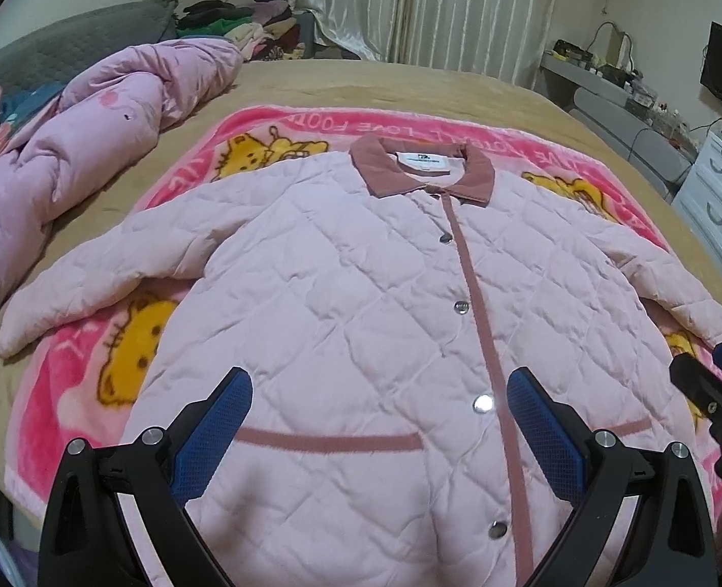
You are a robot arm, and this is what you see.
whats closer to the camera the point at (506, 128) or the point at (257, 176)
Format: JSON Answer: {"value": "point at (257, 176)"}
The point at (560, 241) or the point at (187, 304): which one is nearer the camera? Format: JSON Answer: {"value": "point at (187, 304)"}
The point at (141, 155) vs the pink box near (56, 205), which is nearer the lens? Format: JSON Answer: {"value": null}
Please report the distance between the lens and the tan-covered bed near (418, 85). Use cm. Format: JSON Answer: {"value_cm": 97.6}
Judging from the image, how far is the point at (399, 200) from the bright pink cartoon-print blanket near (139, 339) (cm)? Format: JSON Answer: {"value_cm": 36.3}
